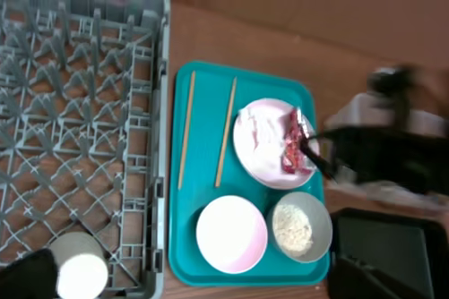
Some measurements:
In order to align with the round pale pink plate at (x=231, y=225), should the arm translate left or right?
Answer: right
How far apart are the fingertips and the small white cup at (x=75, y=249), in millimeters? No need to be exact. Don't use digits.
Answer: two hundred ninety-one millimetres
